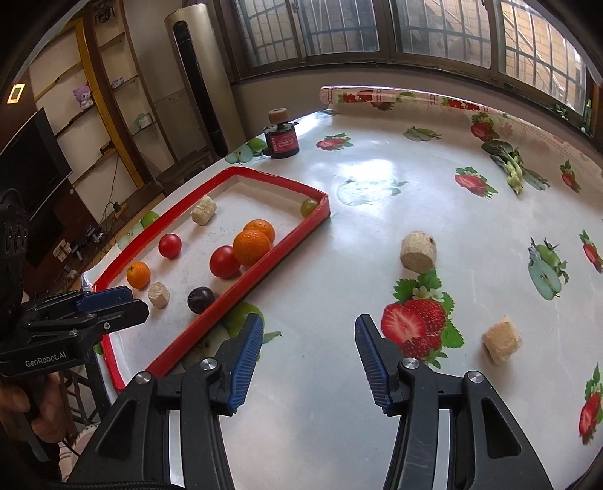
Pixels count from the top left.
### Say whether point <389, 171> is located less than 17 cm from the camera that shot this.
No.

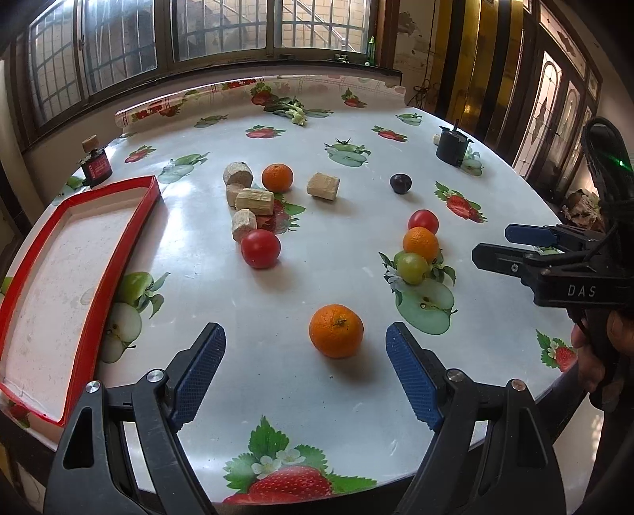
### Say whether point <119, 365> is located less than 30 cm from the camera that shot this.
Yes.

